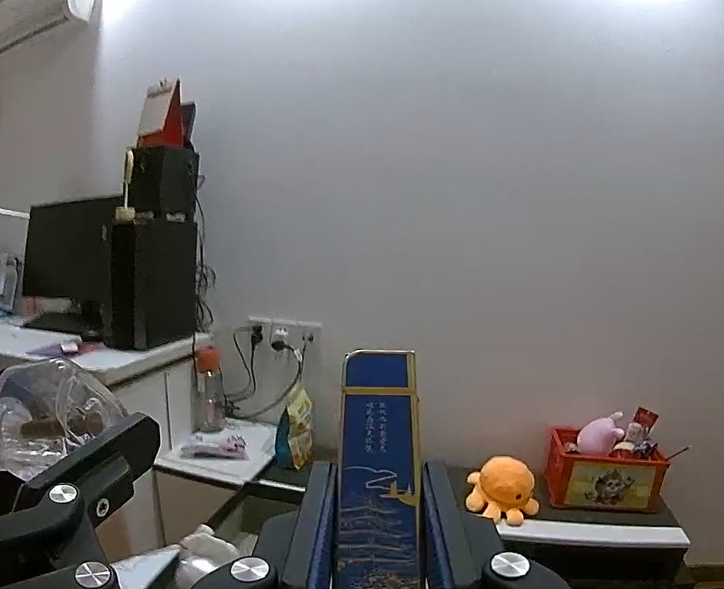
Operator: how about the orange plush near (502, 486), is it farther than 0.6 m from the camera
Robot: Yes.
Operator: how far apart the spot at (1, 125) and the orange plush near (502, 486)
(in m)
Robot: Around 2.57 m.
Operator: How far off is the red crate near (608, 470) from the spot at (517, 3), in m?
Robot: Around 1.40 m.
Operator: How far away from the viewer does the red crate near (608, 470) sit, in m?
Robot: Around 1.08 m.
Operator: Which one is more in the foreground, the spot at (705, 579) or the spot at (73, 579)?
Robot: The spot at (73, 579).
